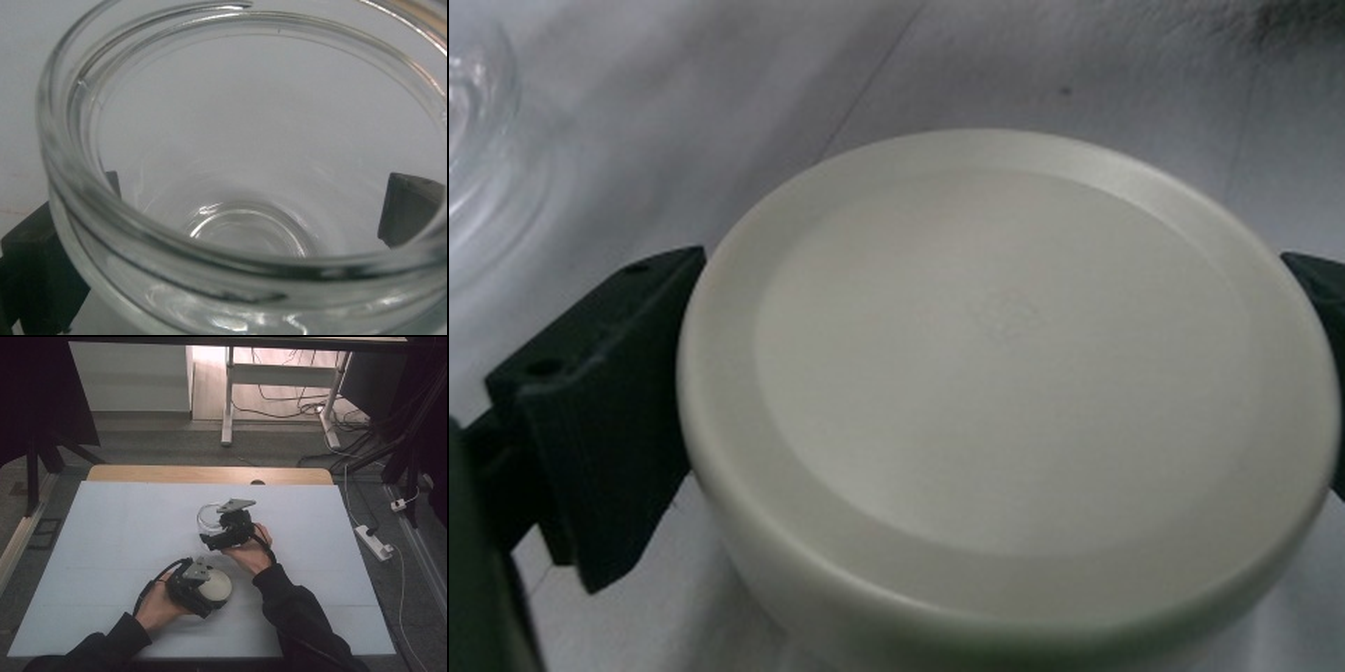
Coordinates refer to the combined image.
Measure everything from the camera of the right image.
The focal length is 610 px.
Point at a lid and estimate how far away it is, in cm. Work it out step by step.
Location: (1002, 379)
Endpoints: (679, 398), (1338, 398)
Size in pixels = 1338 - 679 = 659 px
Actual size: about 7.7 cm
Depth = focal length * actual size / size in pixels = 610 * 7.7 / 659 = 7.1 cm
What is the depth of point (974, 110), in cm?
15.4
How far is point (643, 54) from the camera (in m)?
0.160
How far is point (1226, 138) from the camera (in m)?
0.152
